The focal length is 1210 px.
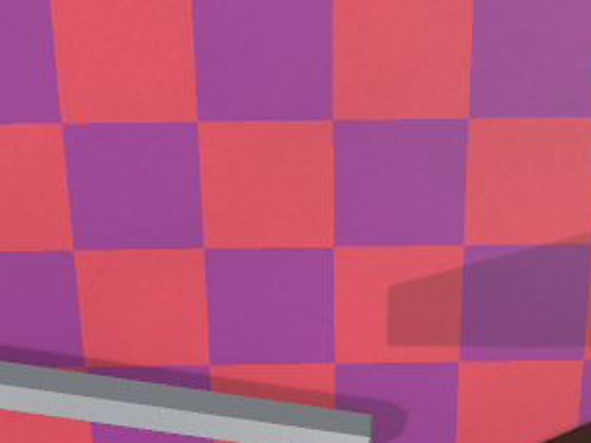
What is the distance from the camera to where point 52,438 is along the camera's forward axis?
5.98 inches

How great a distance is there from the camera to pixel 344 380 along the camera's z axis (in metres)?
0.149

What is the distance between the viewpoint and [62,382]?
0.144 m

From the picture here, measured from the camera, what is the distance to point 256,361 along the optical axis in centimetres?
14.8

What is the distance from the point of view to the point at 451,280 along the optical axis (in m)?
0.144

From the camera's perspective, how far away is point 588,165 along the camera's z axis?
5.49 inches

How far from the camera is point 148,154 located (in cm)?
13.9

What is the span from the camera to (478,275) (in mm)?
144
